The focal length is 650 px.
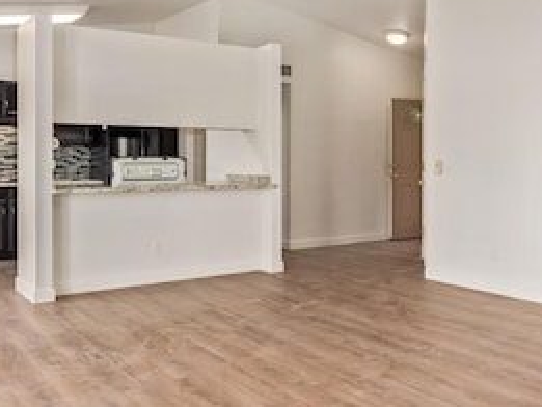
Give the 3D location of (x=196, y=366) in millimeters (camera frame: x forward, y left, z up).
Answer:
(3920, 430, -947)

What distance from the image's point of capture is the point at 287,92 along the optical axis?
8.26 m

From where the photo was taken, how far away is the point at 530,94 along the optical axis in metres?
5.40

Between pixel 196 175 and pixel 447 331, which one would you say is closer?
pixel 447 331

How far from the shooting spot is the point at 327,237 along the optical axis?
28.4 feet

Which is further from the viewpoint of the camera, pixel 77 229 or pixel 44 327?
pixel 77 229

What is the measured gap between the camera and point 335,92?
861 cm

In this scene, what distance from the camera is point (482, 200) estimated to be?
585 cm

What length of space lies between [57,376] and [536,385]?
265cm

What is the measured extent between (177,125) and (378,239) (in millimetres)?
3789

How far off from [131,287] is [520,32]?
4.18 m

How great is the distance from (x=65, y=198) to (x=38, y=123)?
0.69 meters

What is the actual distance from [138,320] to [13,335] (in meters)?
0.85

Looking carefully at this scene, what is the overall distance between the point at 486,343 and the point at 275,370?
4.84ft

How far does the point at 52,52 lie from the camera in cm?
570

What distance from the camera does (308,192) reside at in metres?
8.49

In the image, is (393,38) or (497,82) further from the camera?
(393,38)

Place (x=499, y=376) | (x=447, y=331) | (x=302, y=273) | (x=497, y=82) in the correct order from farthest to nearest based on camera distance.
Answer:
1. (x=302, y=273)
2. (x=497, y=82)
3. (x=447, y=331)
4. (x=499, y=376)

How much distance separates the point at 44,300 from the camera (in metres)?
5.60

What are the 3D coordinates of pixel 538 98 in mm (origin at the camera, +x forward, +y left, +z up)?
(5336, -2277, 893)

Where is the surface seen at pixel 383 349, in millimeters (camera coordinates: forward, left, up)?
(4189, -724, -927)

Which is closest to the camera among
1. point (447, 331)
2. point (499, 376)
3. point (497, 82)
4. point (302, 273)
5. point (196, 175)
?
point (499, 376)

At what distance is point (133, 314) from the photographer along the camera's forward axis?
204 inches
